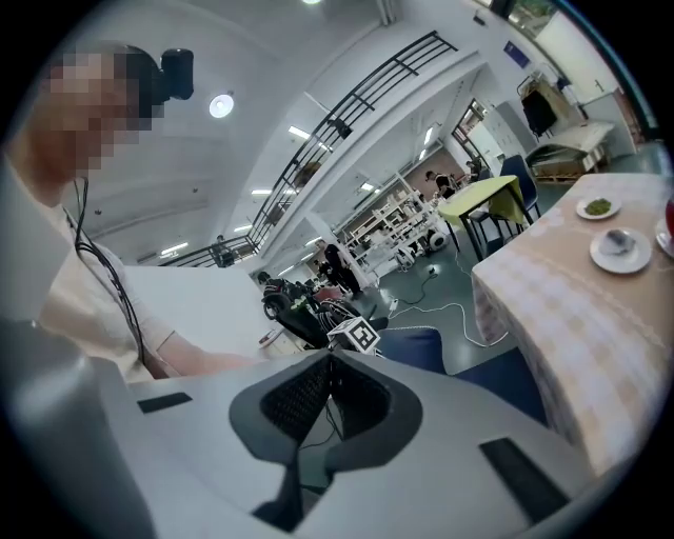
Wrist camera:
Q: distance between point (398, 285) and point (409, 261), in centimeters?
59.9
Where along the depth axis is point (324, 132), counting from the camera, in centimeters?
285.5
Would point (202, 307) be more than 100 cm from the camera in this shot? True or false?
True
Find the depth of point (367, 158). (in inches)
121.7
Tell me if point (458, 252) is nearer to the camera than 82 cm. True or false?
False
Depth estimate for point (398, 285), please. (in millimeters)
2650
